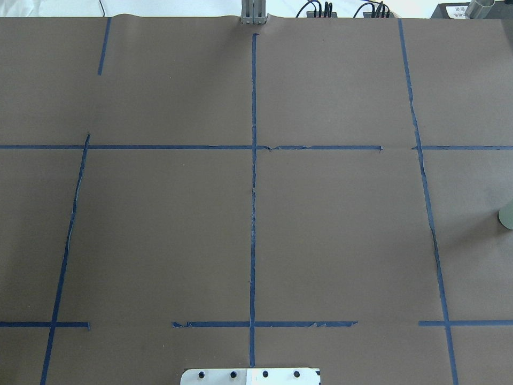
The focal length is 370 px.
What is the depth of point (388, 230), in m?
0.825
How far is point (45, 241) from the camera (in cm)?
81.8
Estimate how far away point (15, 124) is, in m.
0.908
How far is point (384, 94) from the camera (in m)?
0.952
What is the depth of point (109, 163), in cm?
88.0
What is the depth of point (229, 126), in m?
0.919
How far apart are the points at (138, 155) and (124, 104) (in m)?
0.149
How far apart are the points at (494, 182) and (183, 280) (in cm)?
74.0
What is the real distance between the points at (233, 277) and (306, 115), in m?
0.434
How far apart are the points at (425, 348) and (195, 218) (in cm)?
54.2
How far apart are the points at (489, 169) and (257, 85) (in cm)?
60.0
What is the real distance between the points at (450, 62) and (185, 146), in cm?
72.7
